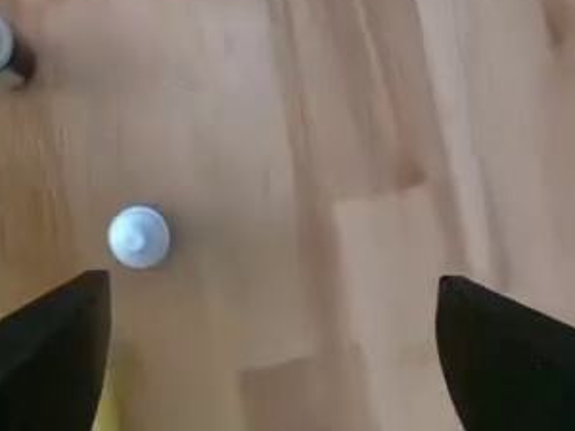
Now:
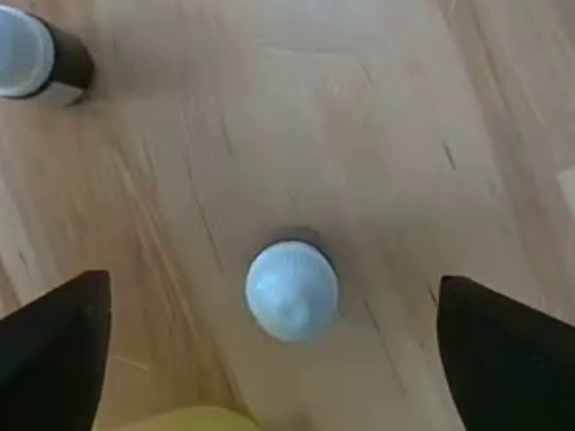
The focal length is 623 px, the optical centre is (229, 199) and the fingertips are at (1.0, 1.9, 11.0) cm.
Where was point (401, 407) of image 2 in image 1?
[203, 335]
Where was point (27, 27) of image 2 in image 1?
[0, 29]
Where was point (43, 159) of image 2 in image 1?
out of view
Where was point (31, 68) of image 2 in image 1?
out of view
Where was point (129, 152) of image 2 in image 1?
[48, 130]
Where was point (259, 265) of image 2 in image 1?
[122, 218]
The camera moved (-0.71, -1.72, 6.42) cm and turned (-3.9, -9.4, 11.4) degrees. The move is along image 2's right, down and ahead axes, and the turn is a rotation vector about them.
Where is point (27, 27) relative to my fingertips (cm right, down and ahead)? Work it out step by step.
Same point in image 1: (0, 29)
Lens distortion: small
Without the rotation = (0, 29) rotated by (3.9, 9.4, -11.4) degrees = (75, 30)
Parallax in x = 75 − 27 = 48 px
Pixels from centre = 75 − 229 = -154 px
Depth = (focal length × move right − pixels from centre × move ahead) / parallax = (623 × (-0.71) − (-154) × 6.42) / 48 = (-442.33 − (-988.68)) / 48 = 546.35 / 48 = 11.4 cm
Right of the camera = (x − centre x) × depth / focal length = (27 − 229) × 11.4 / 623 = -3.7 cm
Down from the camera = (y − centre y) × depth / focal length = (27 − 199) × 11.4 / 623 = -3.1 cm
From the fingertips = (right, down, depth) − fingertips = (-3.7, -3.1, 11.4) − (1.0, 1.9, 11.0) = (-4.7, -5.0, 0.4) cm
Is that point where the fingertips would close? no
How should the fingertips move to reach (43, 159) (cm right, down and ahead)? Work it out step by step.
Same point in image 1: out of view, so can't triangulate
Depth by eye ≈ 15.4 cm
Right of the camera = (x − centre x) × depth / focal length = (43 − 229) × 15.4 / 623 = -4.6 cm
Down from the camera = (y − centre y) × depth / focal length = (159 − 199) × 15.4 / 623 = -1.0 cm
From the fingertips = (right, down, depth) − fingertips = (-4.6, -1.0, 15.4) − (1.0, 1.9, 11.0) = (-5.6, -2.9, 4.4) cm
Is that point where the fingertips would close? no
